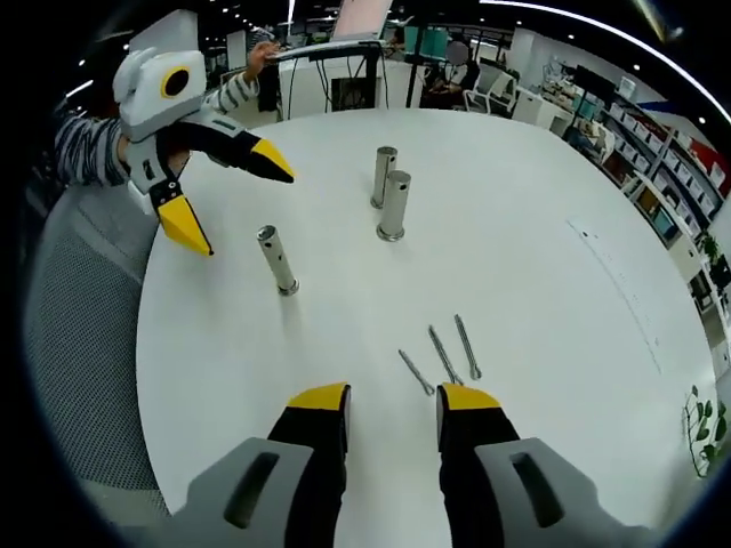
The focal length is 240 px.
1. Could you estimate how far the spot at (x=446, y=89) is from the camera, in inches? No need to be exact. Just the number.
63
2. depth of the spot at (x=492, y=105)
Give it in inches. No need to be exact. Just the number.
92
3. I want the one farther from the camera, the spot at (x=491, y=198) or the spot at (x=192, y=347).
spot at (x=491, y=198)
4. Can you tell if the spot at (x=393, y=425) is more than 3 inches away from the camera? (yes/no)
yes
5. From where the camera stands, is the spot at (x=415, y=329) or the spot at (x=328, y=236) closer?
spot at (x=415, y=329)
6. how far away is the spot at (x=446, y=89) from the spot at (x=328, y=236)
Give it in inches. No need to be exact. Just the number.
88
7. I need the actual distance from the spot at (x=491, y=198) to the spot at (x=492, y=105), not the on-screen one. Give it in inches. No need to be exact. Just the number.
131
